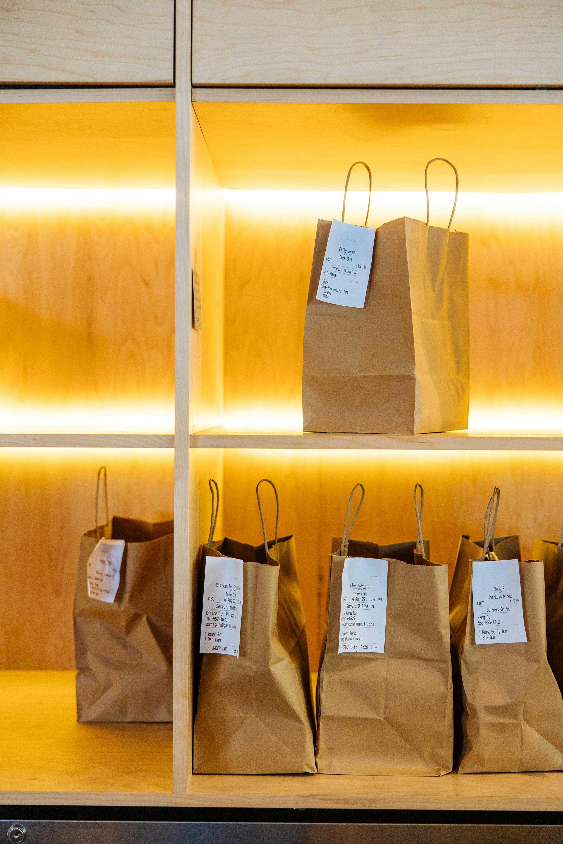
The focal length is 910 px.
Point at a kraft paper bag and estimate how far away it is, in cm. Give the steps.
Location: (262, 671)
Edges: (251, 772), (269, 481)
Span in the image = √((269 - 251)² + (772 - 481)²) = 292 px
Actual span ≈ 45.2 cm
Distance = focal length × actual span / span in the image = 910 × 45.2 / 292 = 140.9 cm
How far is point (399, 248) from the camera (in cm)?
142.7
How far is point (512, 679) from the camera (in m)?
1.412
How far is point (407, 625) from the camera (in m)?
1.420
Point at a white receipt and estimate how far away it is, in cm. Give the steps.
Location: (363, 605)
Edges: (361, 651), (366, 557)
Span in the image = √((366 - 361)² + (651 - 557)²) = 94 px
Actual span ≈ 14.9 cm
Distance = focal length × actual span / span in the image = 910 × 14.9 / 94 = 144.2 cm
